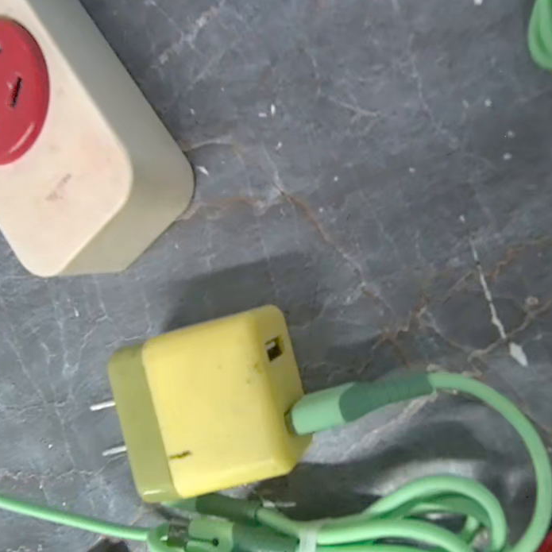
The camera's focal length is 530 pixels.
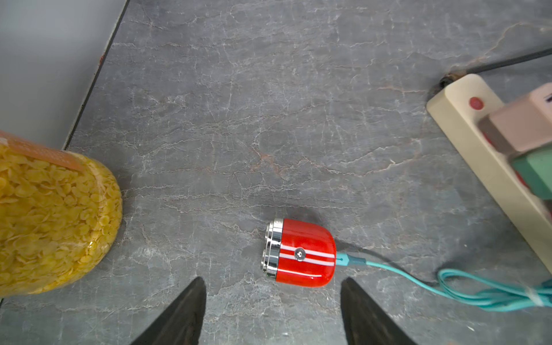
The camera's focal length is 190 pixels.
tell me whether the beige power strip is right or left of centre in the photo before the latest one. left
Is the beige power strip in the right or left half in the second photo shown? right
